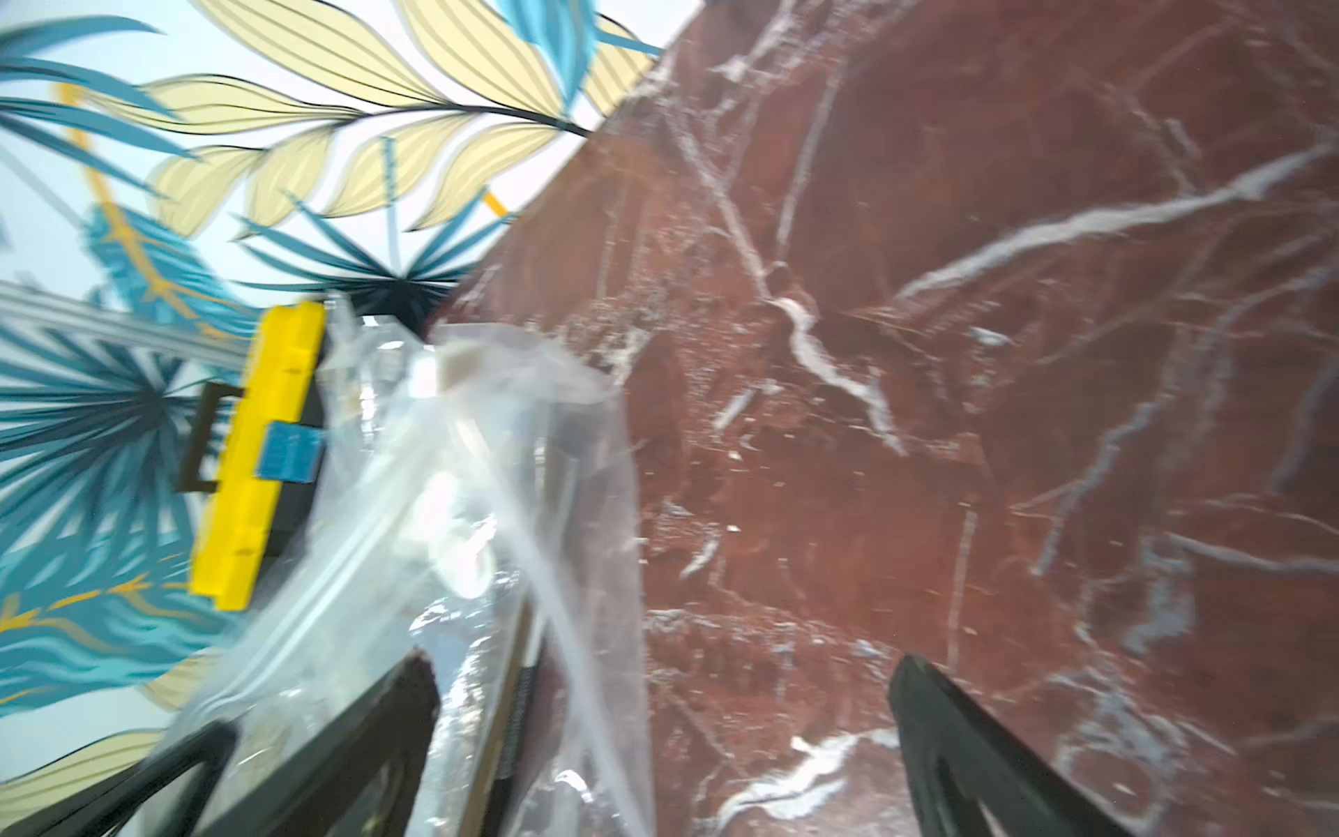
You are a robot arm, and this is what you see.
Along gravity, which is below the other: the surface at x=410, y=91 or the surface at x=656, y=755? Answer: surface at x=656, y=755
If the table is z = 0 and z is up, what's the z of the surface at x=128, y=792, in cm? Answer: 21.5
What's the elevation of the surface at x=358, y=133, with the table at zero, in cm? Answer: 16.5
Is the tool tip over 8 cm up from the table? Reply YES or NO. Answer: YES.
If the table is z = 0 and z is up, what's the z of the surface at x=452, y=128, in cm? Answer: 9.6
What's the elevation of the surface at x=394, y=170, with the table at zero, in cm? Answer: 12.2
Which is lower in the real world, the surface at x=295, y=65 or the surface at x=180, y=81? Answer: surface at x=295, y=65
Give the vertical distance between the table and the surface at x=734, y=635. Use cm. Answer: 0.0
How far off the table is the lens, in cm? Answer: 23.7
